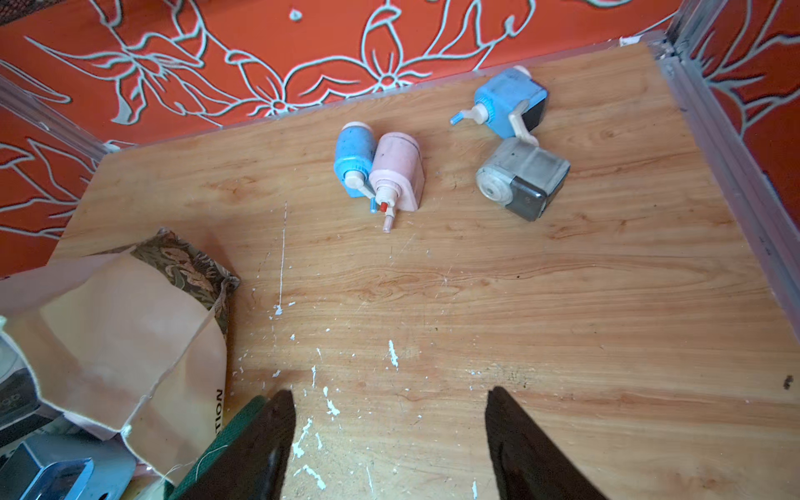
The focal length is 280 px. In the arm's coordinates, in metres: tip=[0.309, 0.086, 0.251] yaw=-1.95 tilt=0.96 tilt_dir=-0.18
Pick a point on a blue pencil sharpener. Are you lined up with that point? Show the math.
Blue pencil sharpener: at (509, 106)
Spot straight below the gripper: (452, 399)
Gap right in the image ≈ 0.106 m
Gap up in the image ≈ 0.313 m
Image right, in the arm's axes = (cos(yaw), sin(yaw)) = (cos(-1.95), sin(-1.95)) = (-0.370, -0.929)
Image up, in the arm's axes = (-sin(yaw), cos(yaw)) = (0.929, -0.370)
Move = gap right × image right + gap up × image up = 0.106 × (-0.370, -0.929) + 0.313 × (0.929, -0.370) = (0.252, -0.214) m
New position = tip + move = (0.309, 0.086) + (0.252, -0.214) = (0.561, -0.128) m
Length of the move = √(0.252² + (-0.214)²) = 0.331 m
Lined up (within 0.02 m)? 0.331 ≥ 0.02, so no
